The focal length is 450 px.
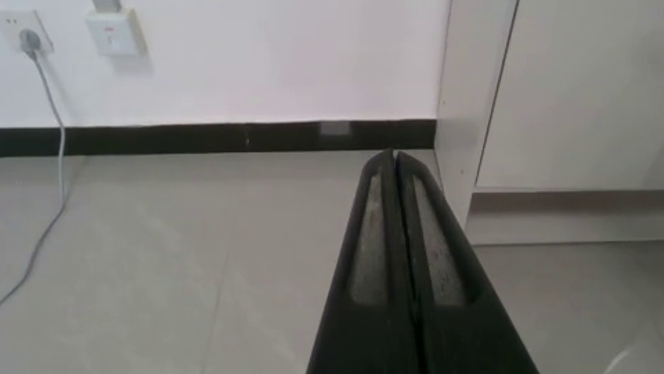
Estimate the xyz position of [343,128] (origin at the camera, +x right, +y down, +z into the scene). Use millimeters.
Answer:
(21, -103, 799)

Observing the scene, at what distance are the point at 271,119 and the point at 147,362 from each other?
418mm

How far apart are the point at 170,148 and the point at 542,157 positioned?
0.617 m

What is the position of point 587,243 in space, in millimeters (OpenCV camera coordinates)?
(393, 87, 675)

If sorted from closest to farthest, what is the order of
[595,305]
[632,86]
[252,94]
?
[632,86] < [595,305] < [252,94]

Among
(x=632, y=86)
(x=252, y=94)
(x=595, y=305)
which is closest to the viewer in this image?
(x=632, y=86)

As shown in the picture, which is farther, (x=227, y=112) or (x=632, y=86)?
(x=227, y=112)

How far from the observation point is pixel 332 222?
0.721 metres

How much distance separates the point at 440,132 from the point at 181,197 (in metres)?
0.443

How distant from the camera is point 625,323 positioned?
585mm

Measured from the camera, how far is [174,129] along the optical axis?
2.623ft

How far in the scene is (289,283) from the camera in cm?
64.9

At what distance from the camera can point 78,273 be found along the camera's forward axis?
2.218 ft

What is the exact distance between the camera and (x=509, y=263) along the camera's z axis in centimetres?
65.6

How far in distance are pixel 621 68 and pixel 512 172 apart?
0.167 meters

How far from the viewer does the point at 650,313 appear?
1.946 ft

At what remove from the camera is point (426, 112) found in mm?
782

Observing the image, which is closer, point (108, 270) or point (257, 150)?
point (108, 270)

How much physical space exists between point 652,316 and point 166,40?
0.803m

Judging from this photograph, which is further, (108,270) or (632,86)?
(108,270)

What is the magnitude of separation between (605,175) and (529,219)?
0.146 m

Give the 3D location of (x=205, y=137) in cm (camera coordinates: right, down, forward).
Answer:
(-22.2, -8.6, 81.1)

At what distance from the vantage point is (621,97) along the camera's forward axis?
48.1 centimetres
